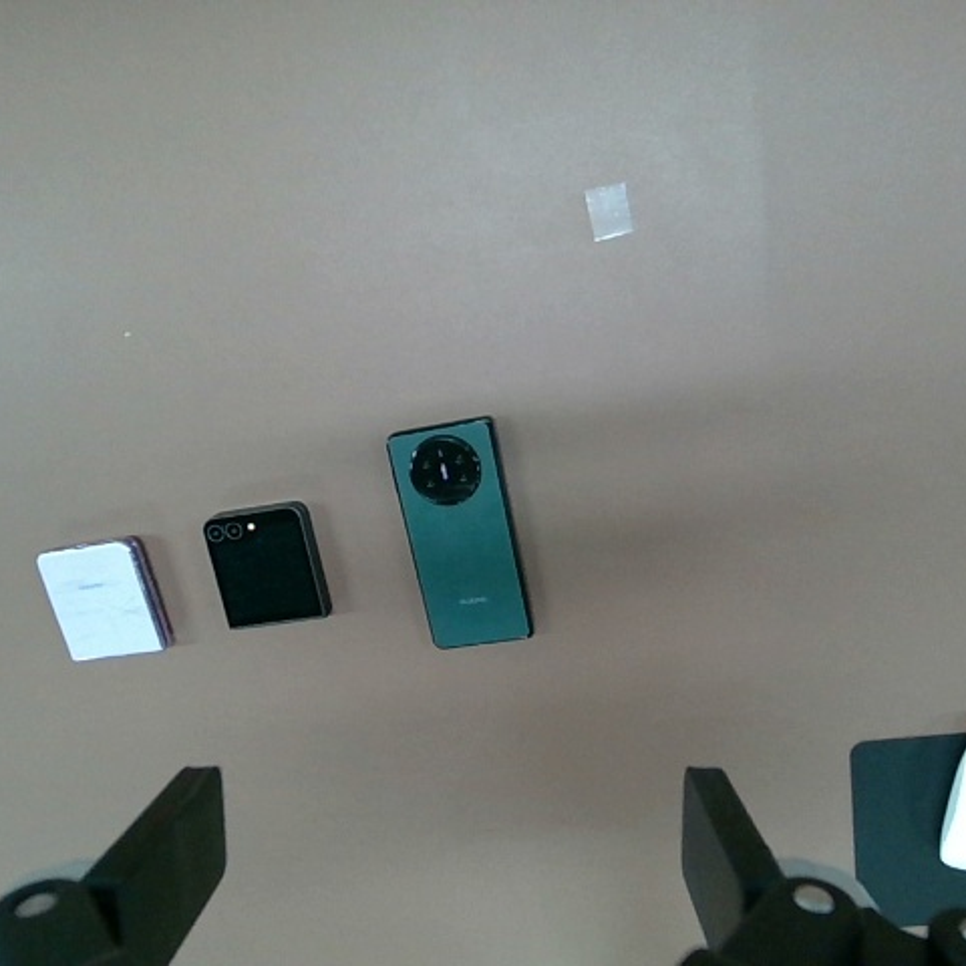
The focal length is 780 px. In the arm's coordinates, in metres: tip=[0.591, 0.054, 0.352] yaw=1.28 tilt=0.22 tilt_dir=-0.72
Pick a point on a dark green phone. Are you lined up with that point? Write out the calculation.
Dark green phone: pixel (445, 463)
Spot straight below the gripper: (538, 429)
Offset right in the image ≈ -0.060 m
Offset up in the image ≈ -0.019 m
Image right, in the arm's axes = (cos(yaw), sin(yaw)) = (cos(1.28), sin(1.28)) = (0.287, 0.958)
Image up, in the arm's axes = (-sin(yaw), cos(yaw)) = (-0.958, 0.287)
Move = offset right × image right + offset up × image up = -0.060 × (0.287, 0.958) + (-0.019) × (-0.958, 0.287) = (0.001, -0.063) m
Target = tip + move = (0.591, 0.054) + (0.001, -0.063) = (0.592, -0.009) m
Length of the move = √(0.001² + (-0.063)²) = 0.063 m
Lined up (within 0.02 m)? 0.063 ≥ 0.02, so no
